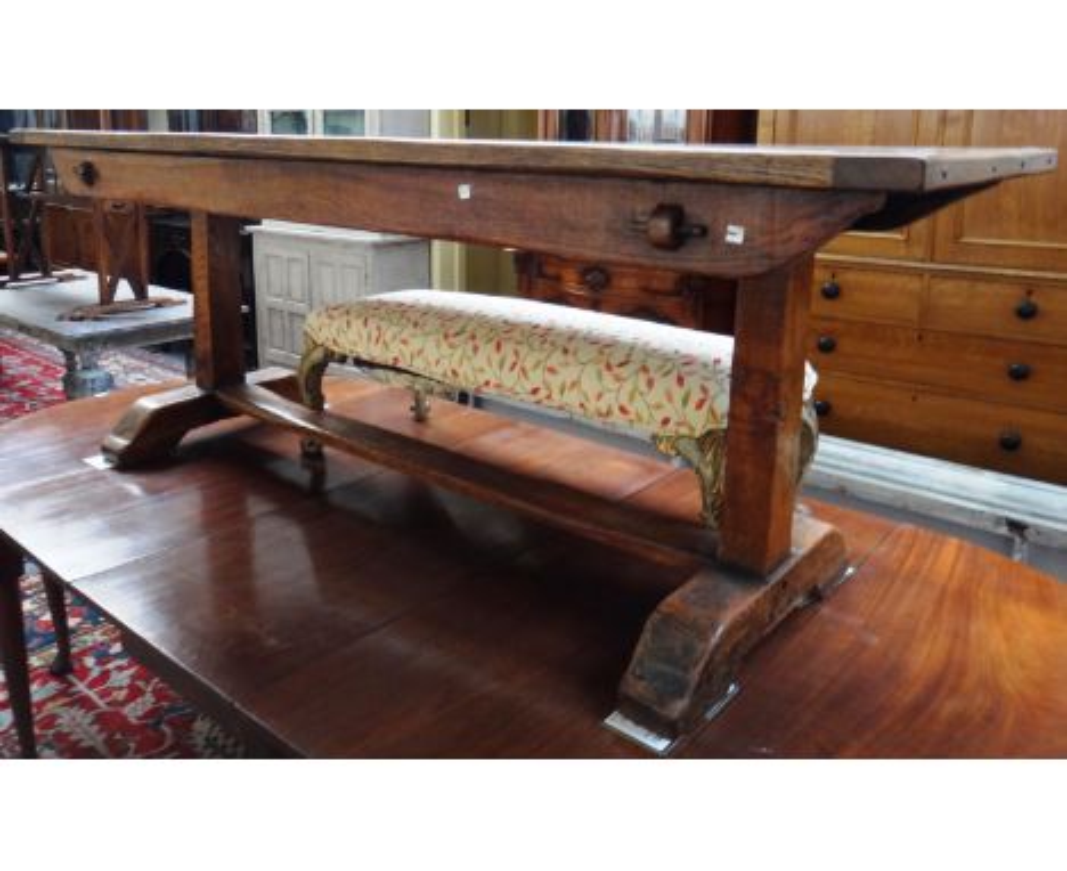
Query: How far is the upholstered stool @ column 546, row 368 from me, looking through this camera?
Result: 115 inches.
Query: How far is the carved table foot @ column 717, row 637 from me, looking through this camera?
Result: 96 inches.
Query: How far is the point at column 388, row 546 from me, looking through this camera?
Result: 118 inches.
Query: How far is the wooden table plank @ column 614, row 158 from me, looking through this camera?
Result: 92 inches.
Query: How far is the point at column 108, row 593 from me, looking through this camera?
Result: 109 inches.
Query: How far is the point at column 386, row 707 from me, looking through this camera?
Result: 96 inches.
